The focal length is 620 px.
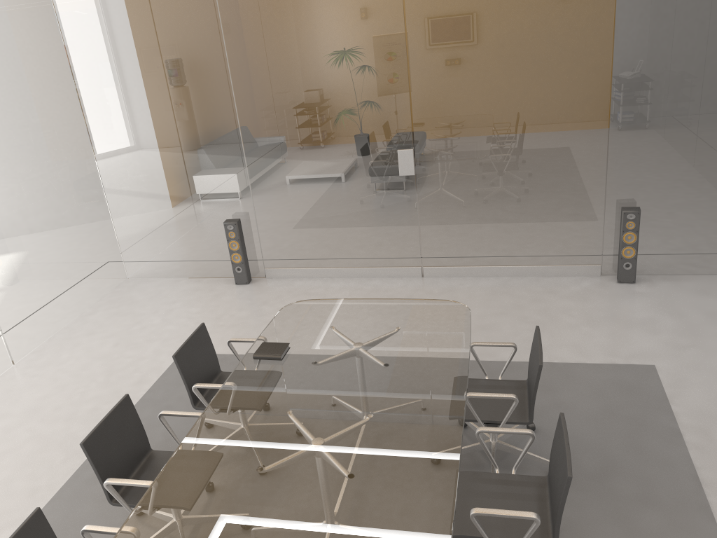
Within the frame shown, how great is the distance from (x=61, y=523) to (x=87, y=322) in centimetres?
288

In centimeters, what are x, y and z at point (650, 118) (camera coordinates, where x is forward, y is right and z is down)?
(530, 249, -129)

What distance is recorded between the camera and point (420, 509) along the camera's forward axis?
251cm

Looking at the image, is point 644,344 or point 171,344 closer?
point 644,344

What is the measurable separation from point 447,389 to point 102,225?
16.1ft

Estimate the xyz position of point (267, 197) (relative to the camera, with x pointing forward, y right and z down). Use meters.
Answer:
(6.36, -0.94, -0.74)

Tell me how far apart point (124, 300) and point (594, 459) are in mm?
4930

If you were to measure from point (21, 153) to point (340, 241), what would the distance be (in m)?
3.07

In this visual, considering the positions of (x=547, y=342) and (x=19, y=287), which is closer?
(x=547, y=342)

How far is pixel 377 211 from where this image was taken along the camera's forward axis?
243 inches

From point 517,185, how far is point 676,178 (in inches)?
53.5

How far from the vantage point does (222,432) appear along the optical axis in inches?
123

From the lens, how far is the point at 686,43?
5022 millimetres

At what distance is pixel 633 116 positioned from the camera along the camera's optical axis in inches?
210

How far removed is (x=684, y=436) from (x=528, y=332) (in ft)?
5.03

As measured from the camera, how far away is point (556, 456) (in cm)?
281

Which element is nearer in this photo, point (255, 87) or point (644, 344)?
point (644, 344)

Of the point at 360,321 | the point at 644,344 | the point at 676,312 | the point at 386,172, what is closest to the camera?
the point at 360,321

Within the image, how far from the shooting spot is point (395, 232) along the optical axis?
20.4ft

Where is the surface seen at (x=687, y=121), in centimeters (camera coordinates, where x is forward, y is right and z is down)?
(525, 279, -125)

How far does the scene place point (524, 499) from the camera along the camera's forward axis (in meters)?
2.89

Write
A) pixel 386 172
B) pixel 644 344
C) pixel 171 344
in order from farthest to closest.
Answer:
1. pixel 386 172
2. pixel 171 344
3. pixel 644 344

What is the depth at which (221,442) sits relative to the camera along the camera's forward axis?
3.04m
